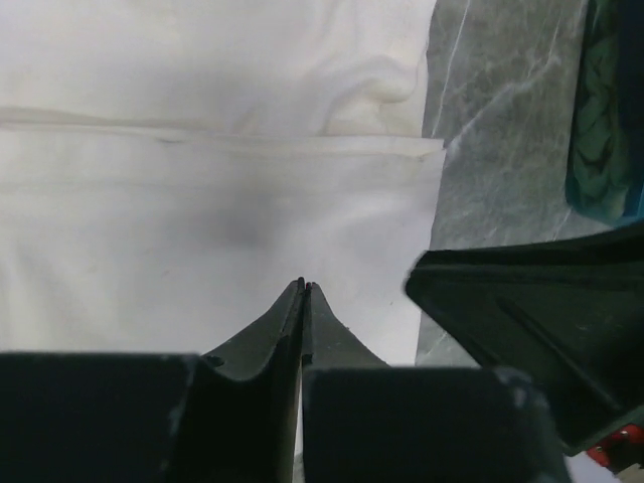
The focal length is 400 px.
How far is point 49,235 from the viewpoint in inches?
6.82

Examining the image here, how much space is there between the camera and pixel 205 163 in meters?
0.202

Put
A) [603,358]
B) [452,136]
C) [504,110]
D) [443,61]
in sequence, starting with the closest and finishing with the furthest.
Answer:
[603,358], [443,61], [452,136], [504,110]

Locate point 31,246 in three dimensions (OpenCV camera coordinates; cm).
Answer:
(-12.7, 0.1, 17.1)

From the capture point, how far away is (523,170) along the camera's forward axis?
36.4 cm

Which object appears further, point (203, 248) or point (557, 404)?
point (203, 248)

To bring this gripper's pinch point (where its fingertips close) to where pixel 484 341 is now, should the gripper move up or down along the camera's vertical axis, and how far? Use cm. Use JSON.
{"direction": "down", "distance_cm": 1.9}

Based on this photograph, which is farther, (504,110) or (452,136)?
(504,110)

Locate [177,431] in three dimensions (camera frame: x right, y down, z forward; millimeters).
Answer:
(-12, 15, 31)

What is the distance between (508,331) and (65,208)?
190 millimetres

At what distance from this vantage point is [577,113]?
383 mm

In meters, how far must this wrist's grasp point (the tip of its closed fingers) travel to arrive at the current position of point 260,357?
0.072

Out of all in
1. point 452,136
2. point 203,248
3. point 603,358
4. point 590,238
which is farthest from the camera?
point 452,136

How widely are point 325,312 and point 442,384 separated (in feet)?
0.258

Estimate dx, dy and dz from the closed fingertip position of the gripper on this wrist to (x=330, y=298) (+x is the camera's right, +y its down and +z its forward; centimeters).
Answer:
(1.3, 2.0, 12.6)

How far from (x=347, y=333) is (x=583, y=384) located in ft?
0.315

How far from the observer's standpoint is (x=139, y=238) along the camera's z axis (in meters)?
0.195

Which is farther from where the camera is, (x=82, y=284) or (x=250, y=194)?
(x=250, y=194)

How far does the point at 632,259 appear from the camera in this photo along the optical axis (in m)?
0.142

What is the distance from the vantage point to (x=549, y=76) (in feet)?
1.141

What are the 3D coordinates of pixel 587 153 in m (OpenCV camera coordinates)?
(0.264, -0.090, 0.386)

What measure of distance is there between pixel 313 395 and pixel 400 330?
0.309 metres

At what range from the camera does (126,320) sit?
0.662 feet

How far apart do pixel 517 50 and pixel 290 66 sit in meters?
0.211

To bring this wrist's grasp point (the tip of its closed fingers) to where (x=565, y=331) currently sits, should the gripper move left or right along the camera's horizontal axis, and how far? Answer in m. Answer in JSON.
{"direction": "right", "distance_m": 0.090}

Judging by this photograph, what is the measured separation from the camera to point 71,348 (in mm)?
191

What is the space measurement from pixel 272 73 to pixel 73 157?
0.105 m
